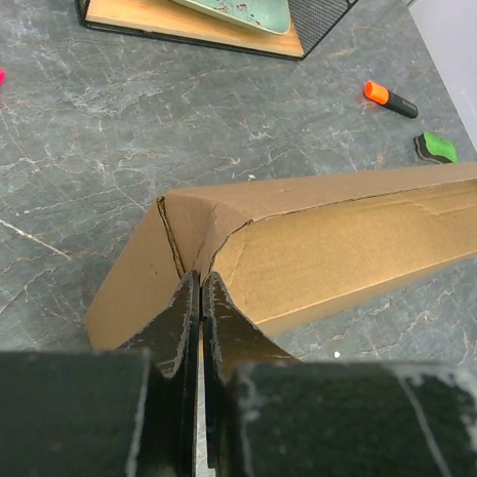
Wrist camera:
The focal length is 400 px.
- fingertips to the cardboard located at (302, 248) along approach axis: 41 mm.
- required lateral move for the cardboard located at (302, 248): Right.
